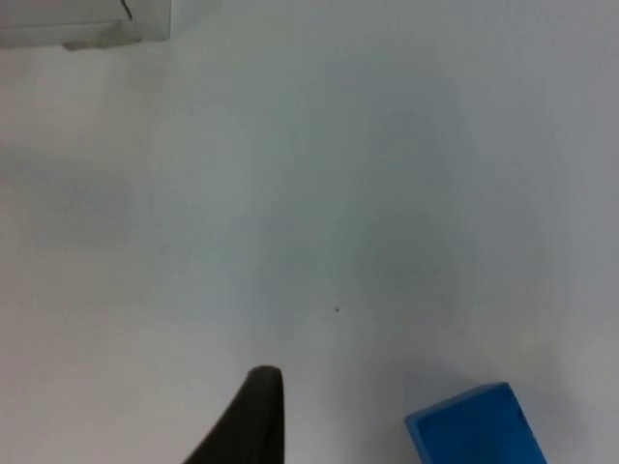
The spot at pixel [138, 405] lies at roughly thirty-four centimetres from the camera.
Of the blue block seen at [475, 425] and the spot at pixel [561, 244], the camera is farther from the spot at pixel [561, 244].
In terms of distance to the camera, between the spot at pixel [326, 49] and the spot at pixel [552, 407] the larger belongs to the spot at pixel [326, 49].
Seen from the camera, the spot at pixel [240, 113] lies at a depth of thirty-eight centimetres.
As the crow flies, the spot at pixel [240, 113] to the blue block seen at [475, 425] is twenty-four centimetres.
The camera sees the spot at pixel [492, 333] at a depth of thirty-four centimetres.
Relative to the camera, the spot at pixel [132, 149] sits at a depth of thirty-eight centimetres.
